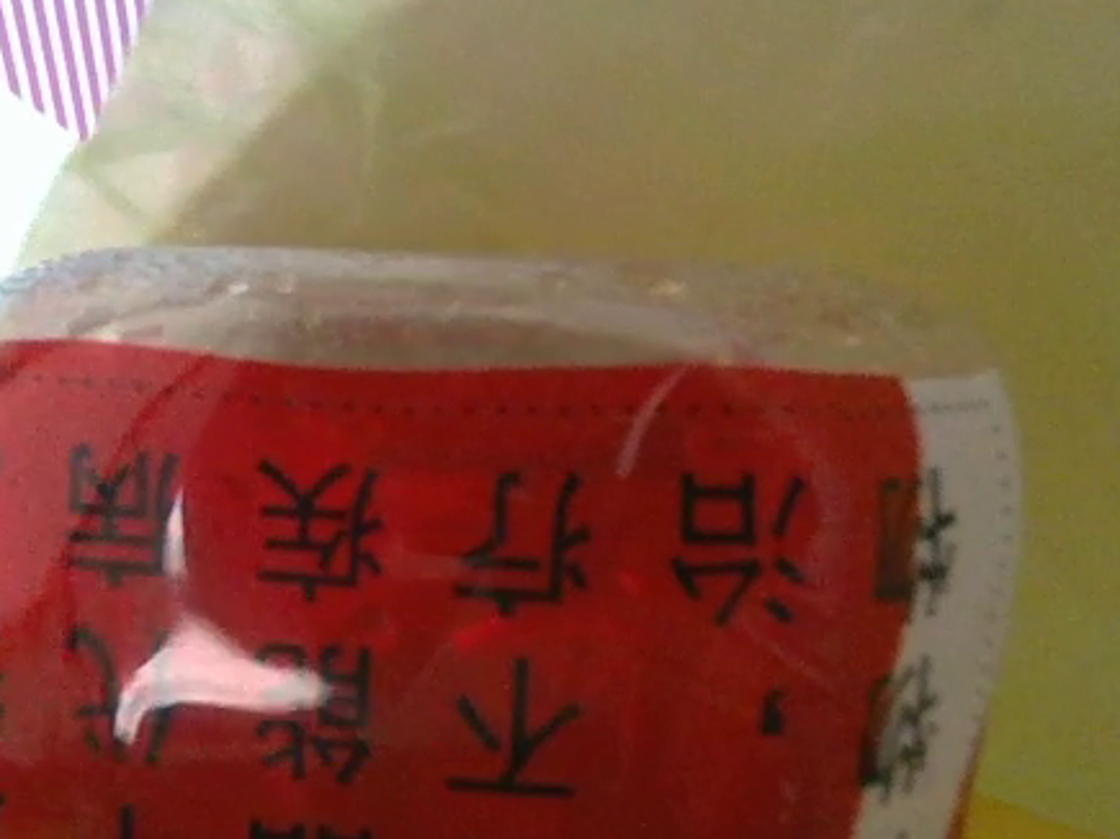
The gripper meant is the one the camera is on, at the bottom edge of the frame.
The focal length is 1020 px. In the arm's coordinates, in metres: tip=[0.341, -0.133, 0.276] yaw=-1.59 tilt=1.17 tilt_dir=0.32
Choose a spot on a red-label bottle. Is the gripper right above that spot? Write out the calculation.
Red-label bottle: at (457, 693)
Where the gripper would land: (434, 817)
Error right in the image ≈ 0.028 m
Error up in the image ≈ -0.004 m
Image right, in the arm's axes = (cos(yaw), sin(yaw)) = (cos(-1.59), sin(-1.59)) = (-0.019, -1.000)
Image up, in the arm's axes = (-sin(yaw), cos(yaw)) = (1.000, -0.019)
Move = error right * image right + error up * image up = 0.028 * (-0.019, -1.000) + (-0.004) * (1.000, -0.019) = (-0.005, -0.028) m
Target = tip + move = (0.341, -0.133) + (-0.005, -0.028) = (0.336, -0.161) m
Distance to move = sqrt((-0.005)^2 + (-0.028)^2) = 0.028 m
Lined up (within 0.02 m)? 0.028 >= 0.02, so no
